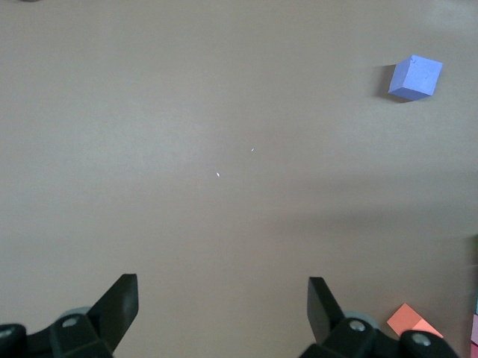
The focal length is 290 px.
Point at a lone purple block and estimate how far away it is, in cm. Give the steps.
Location: (415, 77)
Endpoints: (408, 99), (422, 57)
Size in the image = sqrt((422 - 408)^2 + (99 - 57)^2) = 44 px
Actual size: about 8.1 cm
Depth = focal length * actual size / size in the image = 290 * 8.1 / 44 = 53.4 cm
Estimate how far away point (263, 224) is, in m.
0.623
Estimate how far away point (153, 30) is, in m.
0.588
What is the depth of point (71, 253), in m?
0.630
